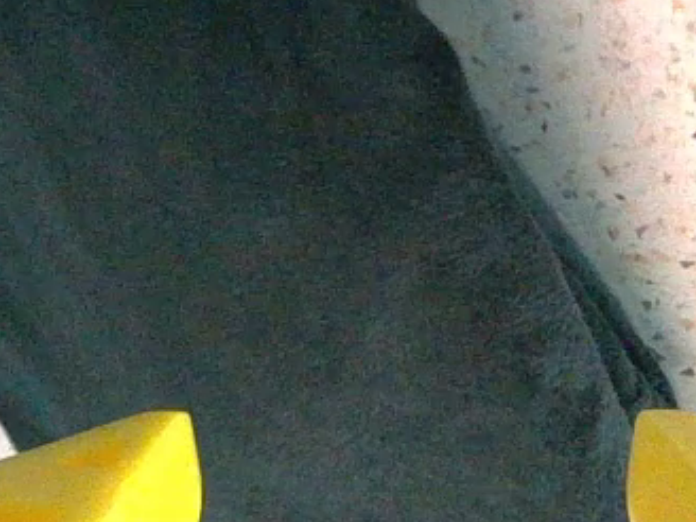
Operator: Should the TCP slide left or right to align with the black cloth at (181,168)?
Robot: Relative to the end effector, the black cloth at (181,168) falls on the left.
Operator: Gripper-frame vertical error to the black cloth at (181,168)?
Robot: In the gripper's own frame, the vertical correction needed to align with the black cloth at (181,168) is 0.8in down.
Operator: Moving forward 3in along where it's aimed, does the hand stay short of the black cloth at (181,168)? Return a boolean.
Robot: true
